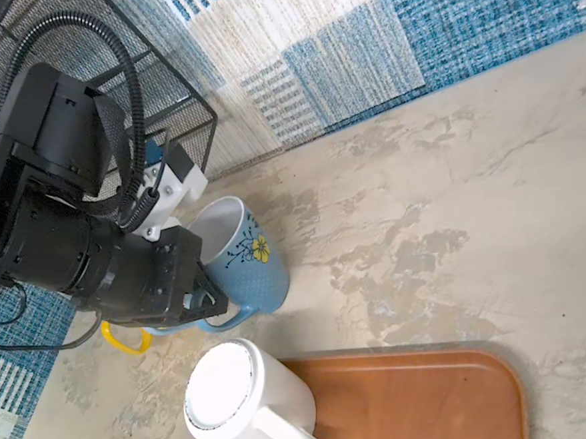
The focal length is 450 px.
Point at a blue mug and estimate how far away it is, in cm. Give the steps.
Location: (247, 265)
Edges: (232, 197), (245, 320)
Size in the image = √((245 - 232)² + (320 - 197)²) = 124 px
True size ≈ 11.7 cm
Depth = focal length · true size / size in the image = 450 · 11.7 / 124 = 42.5 cm
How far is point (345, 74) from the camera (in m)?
0.53
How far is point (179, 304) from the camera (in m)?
0.34
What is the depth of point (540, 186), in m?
0.36
